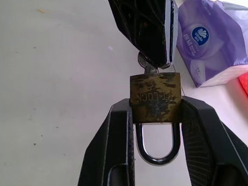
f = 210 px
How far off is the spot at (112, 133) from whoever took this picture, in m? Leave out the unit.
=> 0.07
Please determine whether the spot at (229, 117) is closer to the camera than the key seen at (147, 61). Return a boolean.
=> false
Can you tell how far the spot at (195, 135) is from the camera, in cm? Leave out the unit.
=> 7
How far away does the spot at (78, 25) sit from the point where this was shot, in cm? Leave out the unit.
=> 24
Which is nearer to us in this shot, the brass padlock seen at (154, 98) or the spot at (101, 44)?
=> brass padlock seen at (154, 98)
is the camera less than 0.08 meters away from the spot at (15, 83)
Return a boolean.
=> false
